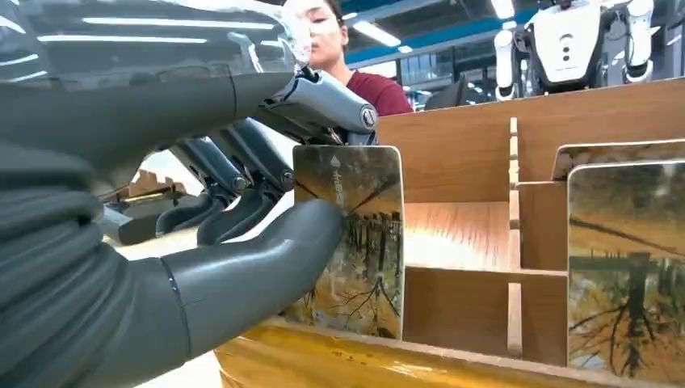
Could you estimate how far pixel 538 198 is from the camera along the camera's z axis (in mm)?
139

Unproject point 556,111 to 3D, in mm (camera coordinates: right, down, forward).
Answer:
(116, -47, 191)

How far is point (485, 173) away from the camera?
0.706 ft

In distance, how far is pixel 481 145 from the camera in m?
0.212

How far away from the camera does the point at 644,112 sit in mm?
175

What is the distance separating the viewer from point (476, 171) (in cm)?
21.7

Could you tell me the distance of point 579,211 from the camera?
0.081 metres

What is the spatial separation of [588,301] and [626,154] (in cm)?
6.2

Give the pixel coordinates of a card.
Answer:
(355, 242)

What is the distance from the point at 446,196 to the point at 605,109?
9.8cm

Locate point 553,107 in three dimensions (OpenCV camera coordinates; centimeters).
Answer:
(11.5, -4.9, 19.1)

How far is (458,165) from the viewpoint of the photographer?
0.221 meters

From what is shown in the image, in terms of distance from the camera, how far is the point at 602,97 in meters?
0.181

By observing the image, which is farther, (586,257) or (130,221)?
(130,221)

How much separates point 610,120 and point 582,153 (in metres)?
0.084
